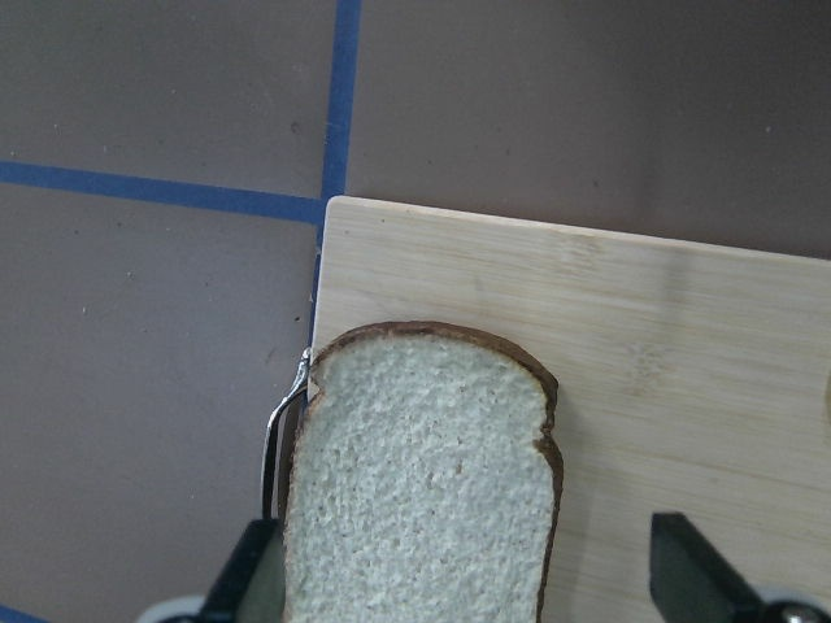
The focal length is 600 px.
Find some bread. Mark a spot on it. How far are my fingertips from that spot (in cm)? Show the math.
Where the fingertips would meet: pixel (462, 528), depth: about 16.0 cm
Bread: pixel (425, 487), depth: about 22.2 cm
Forward = object depth - fingertip depth = 22.2 - 16.0 = 6.2 cm
Right of the fingertips: about -0.9 cm
Down from the fingertips: about 0.7 cm
Straight-line distance = sqrt(forward^2 + right^2 + down^2) = sqrt(6.2^2 + (-0.9)^2 + 0.7^2) = 6.3 cm
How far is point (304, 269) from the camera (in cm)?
24.9
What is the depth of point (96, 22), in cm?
25.9
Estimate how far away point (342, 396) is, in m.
0.23
